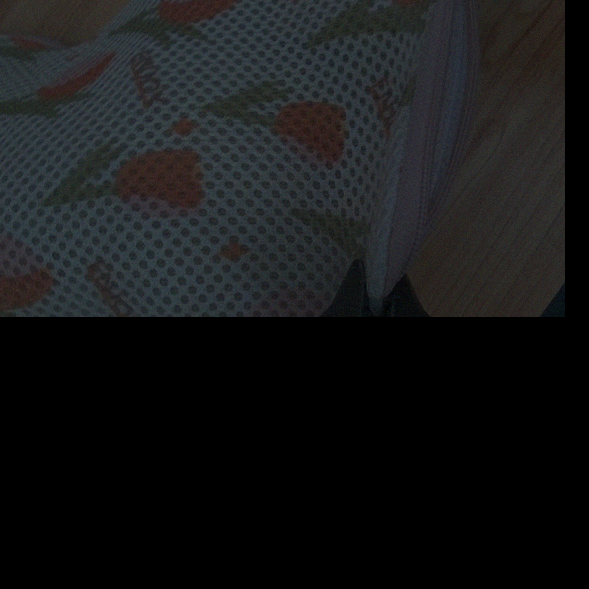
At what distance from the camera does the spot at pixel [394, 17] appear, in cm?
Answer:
roughly 16.0 cm
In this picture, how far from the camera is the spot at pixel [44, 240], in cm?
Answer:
roughly 16.2 cm
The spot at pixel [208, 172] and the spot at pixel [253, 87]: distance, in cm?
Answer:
roughly 2.8 cm
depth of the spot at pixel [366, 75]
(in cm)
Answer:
roughly 15.8 cm
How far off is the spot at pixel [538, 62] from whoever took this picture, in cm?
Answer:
roughly 20.8 cm
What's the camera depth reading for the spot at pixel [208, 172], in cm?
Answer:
roughly 15.4 cm
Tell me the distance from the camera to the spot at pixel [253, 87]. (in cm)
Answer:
roughly 16.3 cm
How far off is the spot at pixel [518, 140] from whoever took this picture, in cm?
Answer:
roughly 20.5 cm
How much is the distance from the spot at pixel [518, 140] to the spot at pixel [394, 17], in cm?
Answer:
roughly 8.1 cm
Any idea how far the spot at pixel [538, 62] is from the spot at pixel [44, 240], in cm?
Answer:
roughly 18.1 cm
